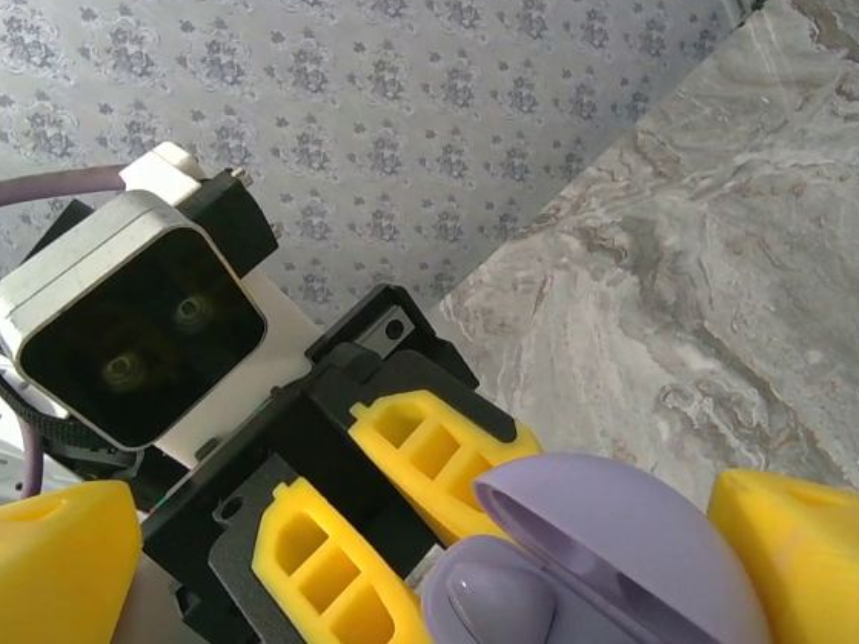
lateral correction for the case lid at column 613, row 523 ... Right
